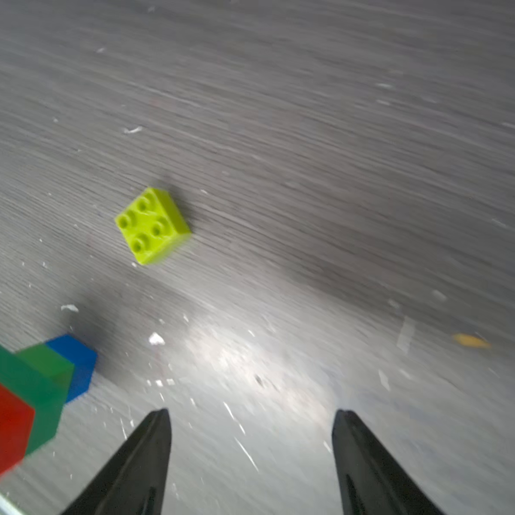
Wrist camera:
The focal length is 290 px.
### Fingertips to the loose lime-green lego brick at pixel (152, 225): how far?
~12.2 centimetres.

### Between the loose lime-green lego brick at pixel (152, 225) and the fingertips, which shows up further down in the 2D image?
The fingertips.

